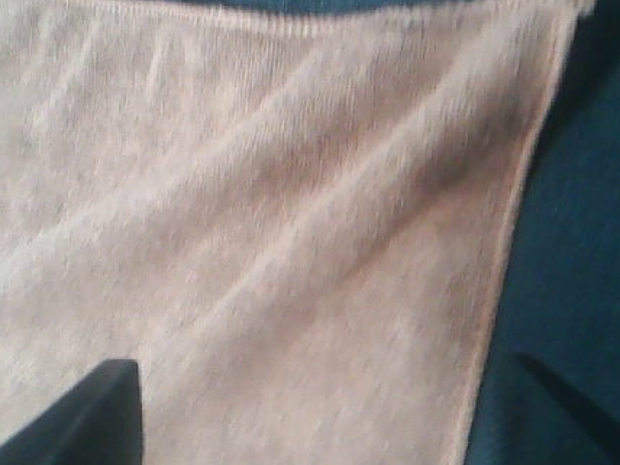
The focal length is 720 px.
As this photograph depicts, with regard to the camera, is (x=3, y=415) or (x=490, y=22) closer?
(x=490, y=22)

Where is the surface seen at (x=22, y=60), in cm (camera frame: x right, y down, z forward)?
(-10.6, -6.4, 27.0)

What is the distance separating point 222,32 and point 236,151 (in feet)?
0.118

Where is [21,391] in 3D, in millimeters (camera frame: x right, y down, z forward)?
(-110, 61, 279)

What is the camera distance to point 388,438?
0.621 ft

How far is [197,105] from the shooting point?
8.75 inches

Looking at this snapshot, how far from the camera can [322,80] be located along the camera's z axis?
0.193 metres

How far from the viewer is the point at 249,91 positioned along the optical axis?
0.210m

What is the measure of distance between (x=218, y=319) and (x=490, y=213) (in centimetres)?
9.2

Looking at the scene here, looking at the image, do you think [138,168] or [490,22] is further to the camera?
[138,168]

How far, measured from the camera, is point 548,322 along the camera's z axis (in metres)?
0.166

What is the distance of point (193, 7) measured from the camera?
22.0 centimetres

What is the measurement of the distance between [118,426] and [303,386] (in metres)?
0.102

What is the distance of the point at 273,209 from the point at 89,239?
0.266 feet

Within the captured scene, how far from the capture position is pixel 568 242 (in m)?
0.163

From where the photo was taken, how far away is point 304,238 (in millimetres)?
201

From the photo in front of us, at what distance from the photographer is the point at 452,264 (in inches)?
6.96

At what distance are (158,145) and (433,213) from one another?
0.323 ft

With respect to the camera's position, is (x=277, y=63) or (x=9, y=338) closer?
(x=277, y=63)

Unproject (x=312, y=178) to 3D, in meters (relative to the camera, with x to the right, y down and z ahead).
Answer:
(0.001, -0.015, 0.198)

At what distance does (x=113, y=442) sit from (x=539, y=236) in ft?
0.346
